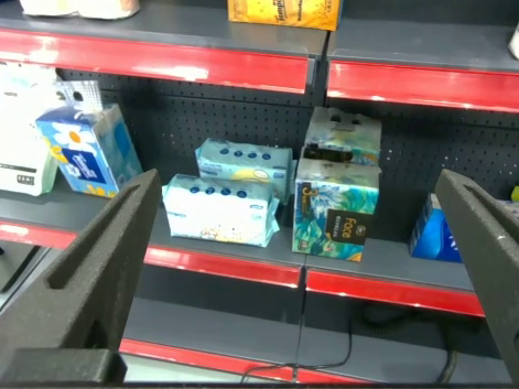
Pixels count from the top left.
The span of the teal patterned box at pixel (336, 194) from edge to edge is 13.0 centimeters.
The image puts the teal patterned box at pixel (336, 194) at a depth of 58.8 centimeters.
